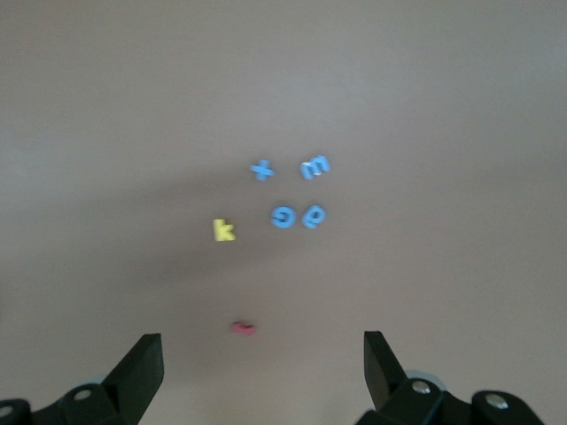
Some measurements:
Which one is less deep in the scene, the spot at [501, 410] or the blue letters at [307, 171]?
spot at [501, 410]

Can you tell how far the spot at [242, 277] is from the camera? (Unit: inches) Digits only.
20.7

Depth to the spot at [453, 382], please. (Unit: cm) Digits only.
58.7

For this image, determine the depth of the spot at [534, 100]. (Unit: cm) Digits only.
48.8

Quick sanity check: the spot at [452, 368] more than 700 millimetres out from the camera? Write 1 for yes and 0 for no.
0

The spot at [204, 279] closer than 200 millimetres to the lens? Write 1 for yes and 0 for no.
0

